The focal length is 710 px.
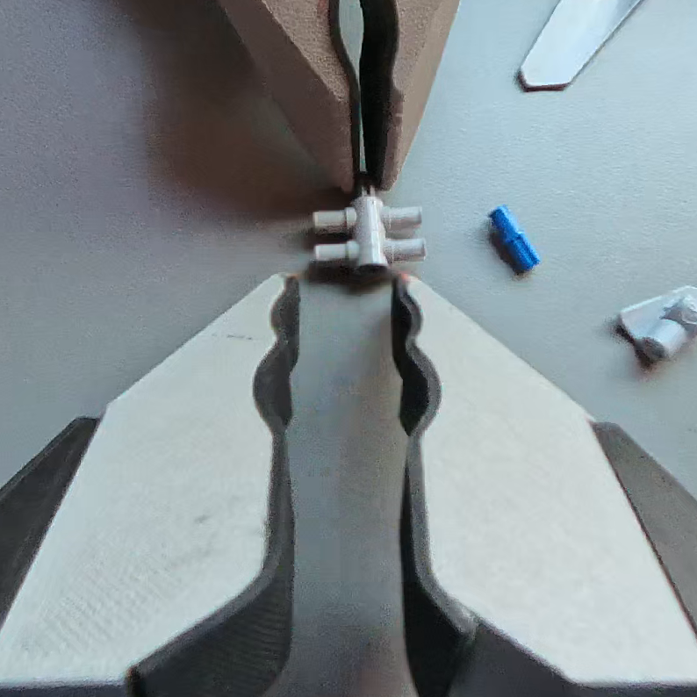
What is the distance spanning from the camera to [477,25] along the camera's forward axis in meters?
0.178

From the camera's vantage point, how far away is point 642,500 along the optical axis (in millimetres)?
83

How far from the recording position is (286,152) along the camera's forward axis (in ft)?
0.541

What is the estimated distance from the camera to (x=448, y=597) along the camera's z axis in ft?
0.233

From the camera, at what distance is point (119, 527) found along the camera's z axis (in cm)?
7.9

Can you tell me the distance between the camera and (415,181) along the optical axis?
0.166m

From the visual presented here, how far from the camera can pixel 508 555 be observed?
0.249 ft

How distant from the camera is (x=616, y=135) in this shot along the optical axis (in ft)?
0.570

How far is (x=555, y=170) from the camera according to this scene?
17.0 cm
